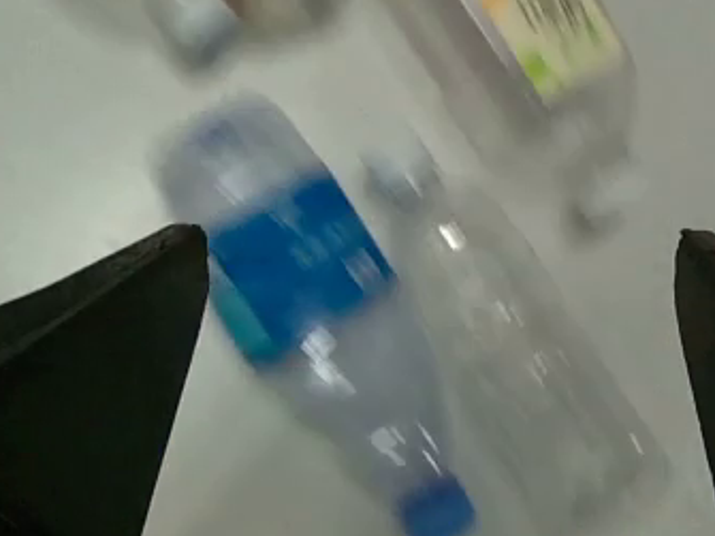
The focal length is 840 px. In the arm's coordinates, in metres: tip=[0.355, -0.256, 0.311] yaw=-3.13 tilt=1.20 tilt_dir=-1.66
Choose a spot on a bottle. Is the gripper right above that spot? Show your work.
Bottle: at (308, 300)
Going straight down, the gripper lands at: (310, 348)
Error right in the picture: about -0.004 m
Error up in the picture: about 0.021 m
Picture right, in the arm's axes = (cos(yaw), sin(yaw)) = (cos(-3.13), sin(-3.13)) = (-1.000, -0.012)
Picture up, in the arm's axes = (-sin(yaw), cos(yaw)) = (0.012, -1.000)
Move = error right * picture right + error up * picture up = -0.004 * (-1.000, -0.012) + 0.021 * (0.012, -1.000) = (0.004, -0.021) m
New position = tip + move = (0.355, -0.256) + (0.004, -0.021) = (0.359, -0.277) m
Length of the move = sqrt(0.004^2 + (-0.021)^2) = 0.021 m
Lined up (within 0.02 m)? 0.021 >= 0.02, so no
